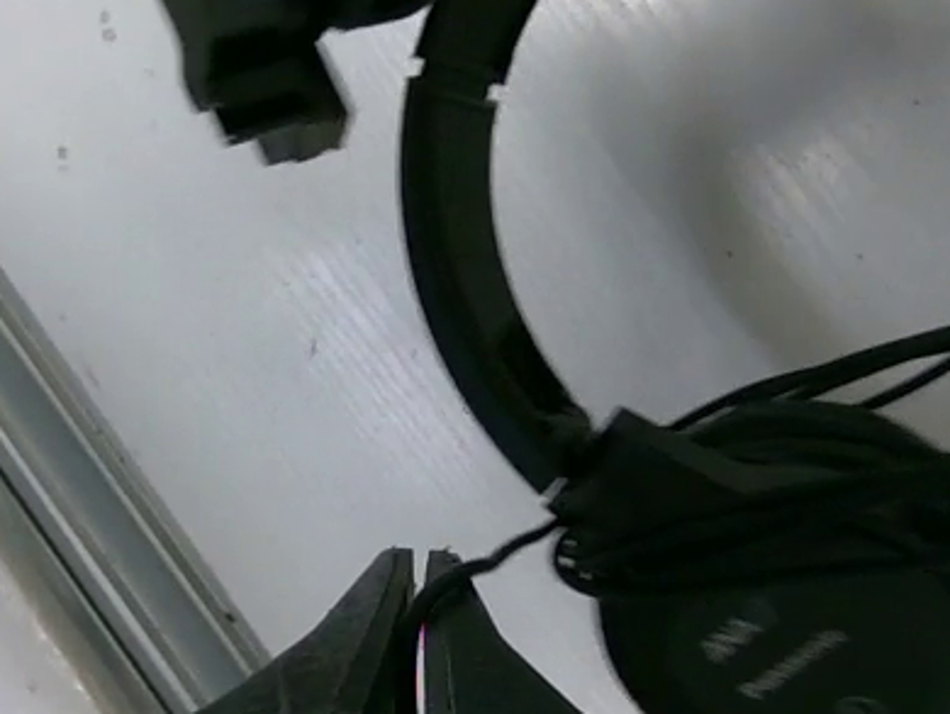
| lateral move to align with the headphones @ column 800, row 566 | 2.2 in to the right |
